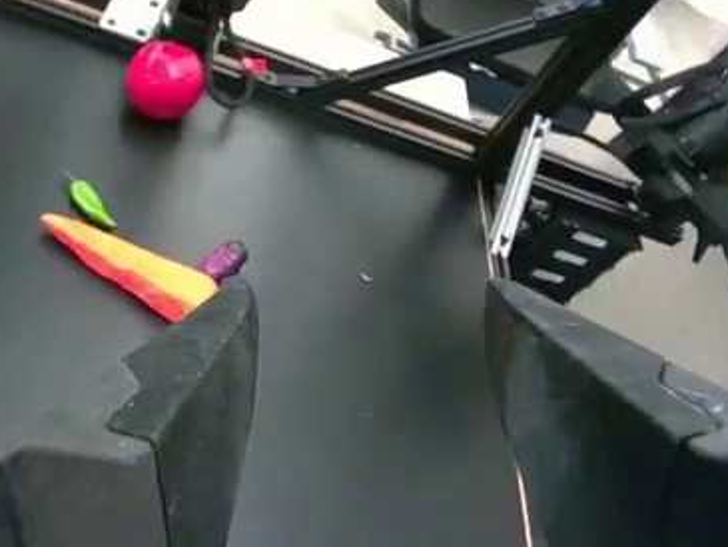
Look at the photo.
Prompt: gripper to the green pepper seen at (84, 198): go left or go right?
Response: left

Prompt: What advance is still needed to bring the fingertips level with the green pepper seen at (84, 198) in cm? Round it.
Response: 38

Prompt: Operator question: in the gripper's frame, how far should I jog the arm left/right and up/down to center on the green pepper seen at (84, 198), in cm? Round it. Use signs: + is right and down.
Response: (-19, 12)

